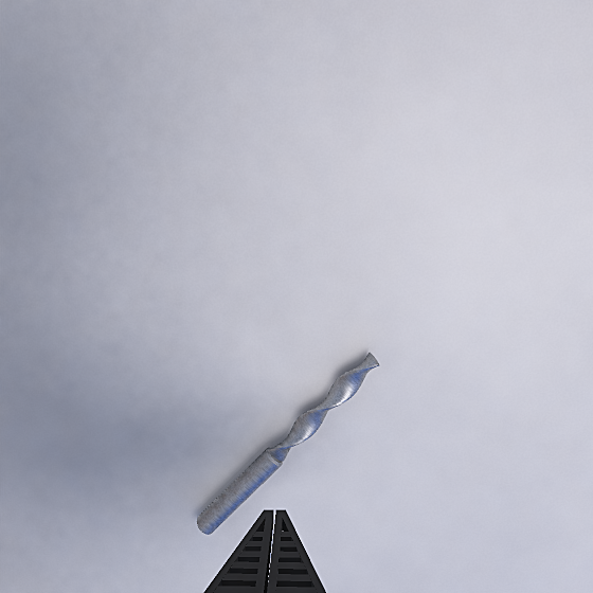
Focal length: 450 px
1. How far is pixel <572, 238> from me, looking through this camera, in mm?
180 mm.
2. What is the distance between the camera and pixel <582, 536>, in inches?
8.3 in.
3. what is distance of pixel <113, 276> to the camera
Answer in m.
0.191 m.
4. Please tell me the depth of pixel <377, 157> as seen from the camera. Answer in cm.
17.5 cm.
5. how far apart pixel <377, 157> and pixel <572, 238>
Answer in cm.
8.5 cm.
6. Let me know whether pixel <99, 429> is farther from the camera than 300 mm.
No.
